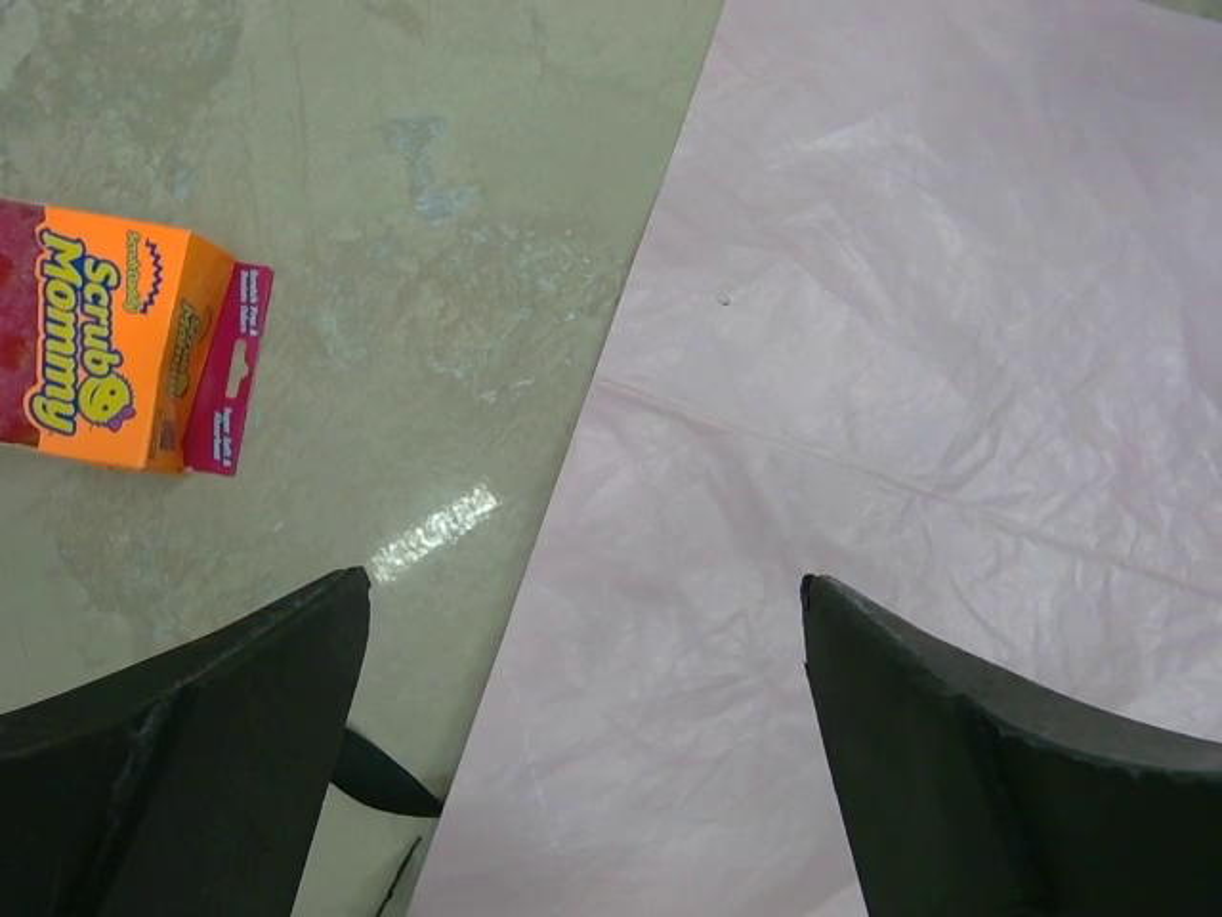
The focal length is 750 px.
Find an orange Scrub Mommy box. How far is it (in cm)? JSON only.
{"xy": [128, 316], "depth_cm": 30.6}
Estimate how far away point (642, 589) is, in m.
0.343
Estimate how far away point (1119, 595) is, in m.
0.350
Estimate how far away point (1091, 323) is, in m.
0.356
